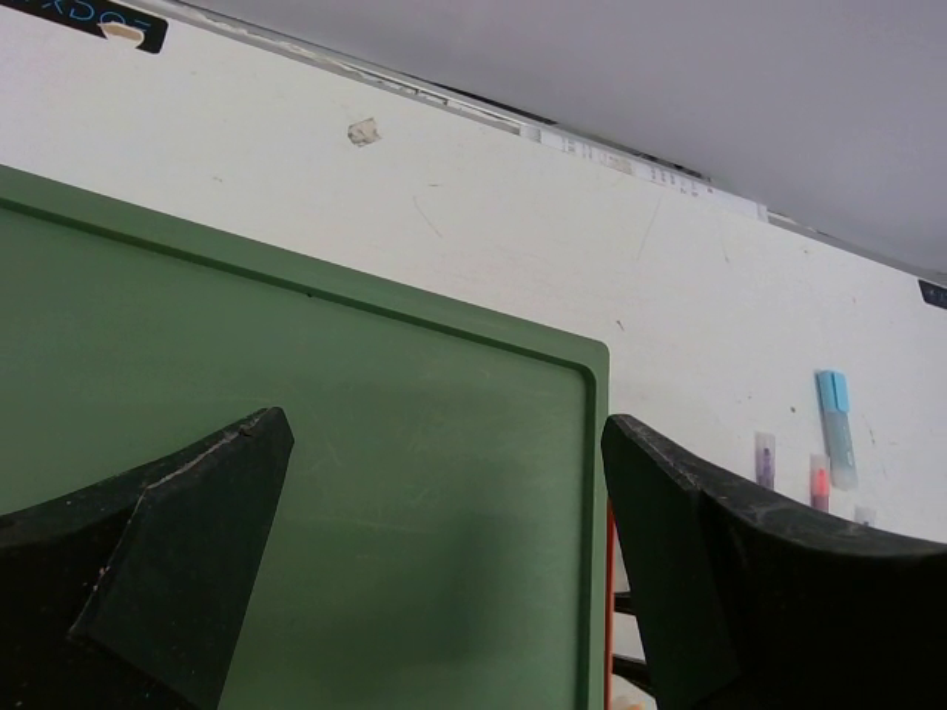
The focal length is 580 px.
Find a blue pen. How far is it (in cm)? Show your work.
Location: (833, 388)
Edges: (830, 371), (846, 489)
Span in the image = √((846 - 830)² + (489 - 371)²) = 119 px
Real span ≈ 11.5 cm
Depth = focal length × real span / span in the image = 580 × 11.5 / 119 = 56.1 cm
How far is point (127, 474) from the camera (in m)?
0.100
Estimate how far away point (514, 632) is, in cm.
15.9
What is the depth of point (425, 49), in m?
0.502
